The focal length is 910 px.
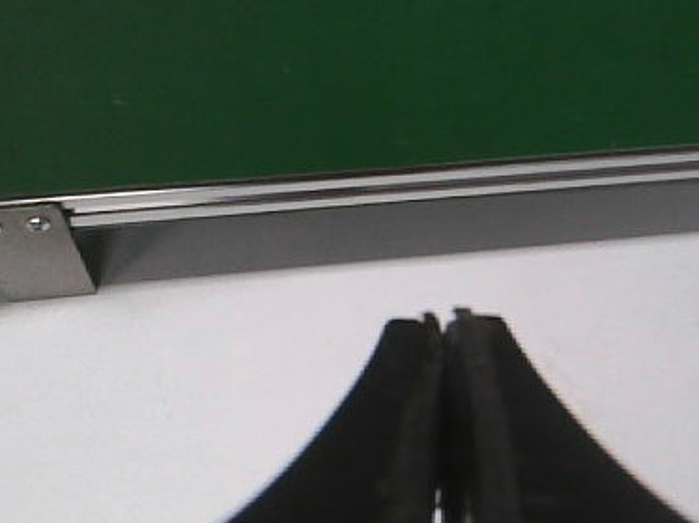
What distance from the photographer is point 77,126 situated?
34.3cm

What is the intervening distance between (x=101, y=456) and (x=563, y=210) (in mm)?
216

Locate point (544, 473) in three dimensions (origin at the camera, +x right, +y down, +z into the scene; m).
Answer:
(0.017, 0.018, 0.081)

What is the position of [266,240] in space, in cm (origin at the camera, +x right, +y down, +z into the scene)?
(-3.6, -1.0, 40.1)

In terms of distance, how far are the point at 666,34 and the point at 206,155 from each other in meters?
0.197

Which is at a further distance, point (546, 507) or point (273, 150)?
point (273, 150)

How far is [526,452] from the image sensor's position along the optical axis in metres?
0.084

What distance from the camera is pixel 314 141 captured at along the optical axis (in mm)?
342

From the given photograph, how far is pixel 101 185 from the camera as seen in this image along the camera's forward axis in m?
0.331

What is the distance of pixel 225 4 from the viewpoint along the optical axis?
1.220ft

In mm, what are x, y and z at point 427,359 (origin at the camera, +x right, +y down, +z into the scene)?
(9, 11, 108)

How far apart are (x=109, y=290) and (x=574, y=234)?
0.655ft

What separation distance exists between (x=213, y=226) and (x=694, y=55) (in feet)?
0.712

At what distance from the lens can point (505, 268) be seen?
39.7 centimetres

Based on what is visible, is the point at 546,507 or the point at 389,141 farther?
the point at 389,141

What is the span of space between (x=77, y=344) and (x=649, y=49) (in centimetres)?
25.9

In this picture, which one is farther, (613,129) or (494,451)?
(613,129)

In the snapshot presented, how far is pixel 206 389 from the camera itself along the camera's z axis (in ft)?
1.214

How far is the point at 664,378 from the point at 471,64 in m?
0.152

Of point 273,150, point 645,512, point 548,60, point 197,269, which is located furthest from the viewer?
point 197,269

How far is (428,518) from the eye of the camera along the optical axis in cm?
8.0

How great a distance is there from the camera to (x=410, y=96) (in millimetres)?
352

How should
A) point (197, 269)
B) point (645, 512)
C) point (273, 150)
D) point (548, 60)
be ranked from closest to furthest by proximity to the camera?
point (645, 512) → point (273, 150) → point (548, 60) → point (197, 269)
